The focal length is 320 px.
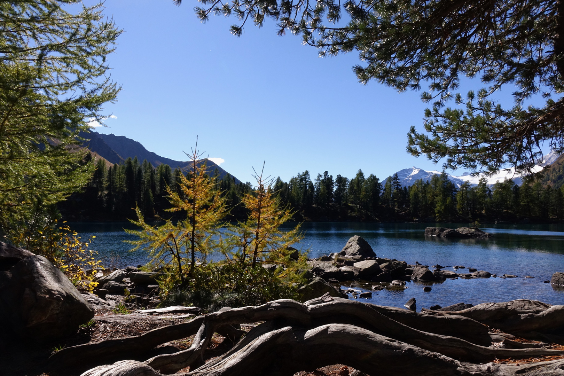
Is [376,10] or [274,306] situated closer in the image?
[274,306]

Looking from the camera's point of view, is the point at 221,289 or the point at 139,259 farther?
the point at 139,259

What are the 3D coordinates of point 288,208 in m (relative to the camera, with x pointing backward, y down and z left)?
(-11.30, 0.71, -0.23)

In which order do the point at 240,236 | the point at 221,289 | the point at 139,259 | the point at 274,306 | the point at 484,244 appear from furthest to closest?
the point at 484,244
the point at 139,259
the point at 240,236
the point at 221,289
the point at 274,306

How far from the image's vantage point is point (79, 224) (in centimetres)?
7462

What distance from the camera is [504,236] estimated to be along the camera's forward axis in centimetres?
5206

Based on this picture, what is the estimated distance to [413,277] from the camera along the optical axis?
73.3 ft

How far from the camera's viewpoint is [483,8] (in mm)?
5352

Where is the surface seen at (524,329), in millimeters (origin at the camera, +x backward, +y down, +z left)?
(-5539, 2471, -4240)

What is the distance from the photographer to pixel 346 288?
64.4 feet

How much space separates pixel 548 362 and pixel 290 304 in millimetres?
2842

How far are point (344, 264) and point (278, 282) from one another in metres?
20.9

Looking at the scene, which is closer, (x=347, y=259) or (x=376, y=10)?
(x=376, y=10)

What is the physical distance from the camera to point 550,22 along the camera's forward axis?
5.65 meters

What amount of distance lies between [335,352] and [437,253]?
36449 millimetres

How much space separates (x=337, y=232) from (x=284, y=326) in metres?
62.2

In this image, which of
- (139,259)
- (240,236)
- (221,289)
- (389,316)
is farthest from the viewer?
(139,259)

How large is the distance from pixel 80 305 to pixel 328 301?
346 centimetres

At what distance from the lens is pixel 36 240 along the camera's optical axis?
749cm

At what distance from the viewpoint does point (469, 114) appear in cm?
619

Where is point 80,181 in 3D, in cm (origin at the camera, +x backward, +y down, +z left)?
(-746, -14, 473)

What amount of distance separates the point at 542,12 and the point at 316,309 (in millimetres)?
6477

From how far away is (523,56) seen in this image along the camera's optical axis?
20.4 ft
